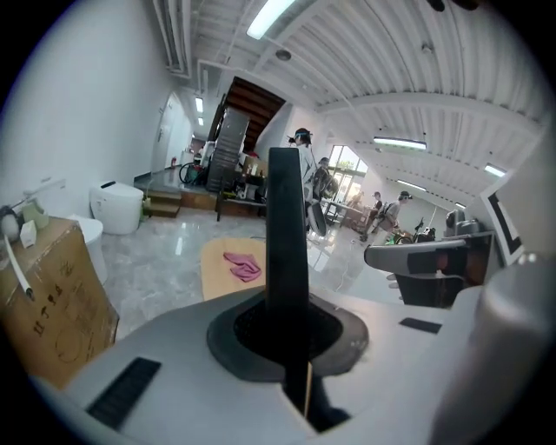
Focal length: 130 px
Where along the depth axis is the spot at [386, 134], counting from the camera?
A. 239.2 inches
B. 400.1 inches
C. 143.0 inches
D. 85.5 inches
D
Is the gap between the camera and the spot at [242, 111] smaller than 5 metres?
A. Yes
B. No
A
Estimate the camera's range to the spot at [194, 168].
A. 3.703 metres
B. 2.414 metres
B
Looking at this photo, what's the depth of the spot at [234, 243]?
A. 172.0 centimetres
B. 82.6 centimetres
B
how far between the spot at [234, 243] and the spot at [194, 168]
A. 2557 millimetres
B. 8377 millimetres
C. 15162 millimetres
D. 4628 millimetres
A
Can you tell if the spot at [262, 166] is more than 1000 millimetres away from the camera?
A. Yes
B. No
A
